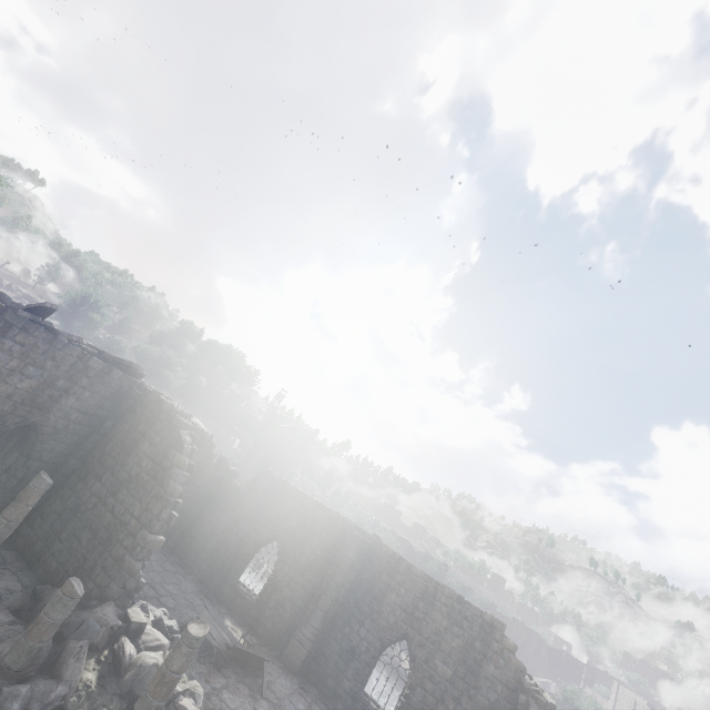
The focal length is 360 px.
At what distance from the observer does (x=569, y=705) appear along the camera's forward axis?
4178 centimetres

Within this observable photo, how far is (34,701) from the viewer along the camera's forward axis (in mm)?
8023

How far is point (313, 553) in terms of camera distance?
1962 centimetres

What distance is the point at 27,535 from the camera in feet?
42.3

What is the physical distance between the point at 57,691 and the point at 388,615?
13.6 meters

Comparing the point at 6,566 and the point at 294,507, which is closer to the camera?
the point at 6,566

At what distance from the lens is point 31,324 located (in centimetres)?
1149

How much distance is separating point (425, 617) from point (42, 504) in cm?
1726

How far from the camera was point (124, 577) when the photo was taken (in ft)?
37.9

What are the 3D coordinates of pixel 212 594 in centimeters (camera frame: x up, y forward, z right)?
(-1305, 1938, -778)

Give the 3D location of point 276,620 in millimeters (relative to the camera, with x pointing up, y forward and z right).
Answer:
(-13753, 18375, -4048)

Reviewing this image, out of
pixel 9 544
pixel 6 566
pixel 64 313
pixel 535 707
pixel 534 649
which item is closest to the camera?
pixel 6 566

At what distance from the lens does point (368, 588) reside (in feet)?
60.1

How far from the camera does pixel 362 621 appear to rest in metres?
17.7

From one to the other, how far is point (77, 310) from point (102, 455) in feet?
239

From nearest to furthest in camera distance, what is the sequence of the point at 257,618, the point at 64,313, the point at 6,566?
1. the point at 6,566
2. the point at 257,618
3. the point at 64,313

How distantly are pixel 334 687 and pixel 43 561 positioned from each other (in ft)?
44.5

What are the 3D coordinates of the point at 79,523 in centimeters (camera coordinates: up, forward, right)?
(-605, 1277, -992)

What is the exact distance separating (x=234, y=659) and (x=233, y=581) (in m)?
5.51

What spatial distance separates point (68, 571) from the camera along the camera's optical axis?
1199 centimetres

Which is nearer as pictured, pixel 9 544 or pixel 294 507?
pixel 9 544

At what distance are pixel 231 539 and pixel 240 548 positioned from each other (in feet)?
2.60

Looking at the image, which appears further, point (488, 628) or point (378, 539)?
point (378, 539)
